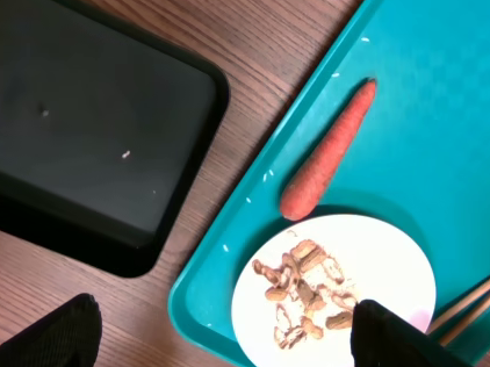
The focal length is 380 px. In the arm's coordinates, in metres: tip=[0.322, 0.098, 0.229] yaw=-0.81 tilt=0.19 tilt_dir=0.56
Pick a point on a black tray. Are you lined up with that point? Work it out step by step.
Black tray: at (38, 127)
Going straight down, the gripper lands at: (215, 147)
Error right in the picture ≈ -0.147 m
Error up in the picture ≈ 0.017 m
Picture right, in the arm's axes = (cos(yaw), sin(yaw)) = (cos(-0.81), sin(-0.81)) = (0.689, -0.724)
Picture up, in the arm's axes = (-sin(yaw), cos(yaw)) = (0.724, 0.689)
Move = error right · picture right + error up · picture up = -0.147 · (0.689, -0.724) + 0.017 · (0.724, 0.689) = (-0.089, 0.118) m
Goal = tip + move = (0.322, 0.098) + (-0.089, 0.118) = (0.233, 0.216) m
Length of the move = √((-0.089)² + 0.118²) = 0.148 m
Lined up (within 0.02 m)? 0.148 ≥ 0.02, so no
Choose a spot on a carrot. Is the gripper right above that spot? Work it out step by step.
Carrot: at (304, 191)
Going straight down, the gripper lands at: (215, 147)
Error right in the picture ≈ 0.071 m
Error up in the picture ≈ -0.029 m
Picture right, in the arm's axes = (cos(yaw), sin(yaw)) = (cos(-0.81), sin(-0.81)) = (0.689, -0.724)
Picture up, in the arm's axes = (-sin(yaw), cos(yaw)) = (0.724, 0.689)
Move = error right · picture right + error up · picture up = 0.071 · (0.689, -0.724) + (-0.029) · (0.724, 0.689) = (0.028, -0.071) m
Goal = tip + move = (0.322, 0.098) + (0.028, -0.071) = (0.350, 0.027) m
Length of the move = √(0.028² + (-0.071)²) = 0.076 m
Lined up (within 0.02 m)? 0.076 ≥ 0.02, so no
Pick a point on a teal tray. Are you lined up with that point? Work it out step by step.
Teal tray: at (470, 164)
Going straight down, the gripper lands at: (215, 147)
Error right in the picture ≈ 0.224 m
Error up in the picture ≈ -0.013 m
Picture right, in the arm's axes = (cos(yaw), sin(yaw)) = (cos(-0.81), sin(-0.81)) = (0.689, -0.724)
Picture up, in the arm's axes = (-sin(yaw), cos(yaw)) = (0.724, 0.689)
Move = error right · picture right + error up · picture up = 0.224 · (0.689, -0.724) + (-0.013) · (0.724, 0.689) = (0.145, -0.171) m
Goal = tip + move = (0.322, 0.098) + (0.145, -0.171) = (0.467, -0.073) m
Length of the move = √(0.145² + (-0.171)²) = 0.224 m
Lined up (within 0.02 m)? 0.224 ≥ 0.02, so no
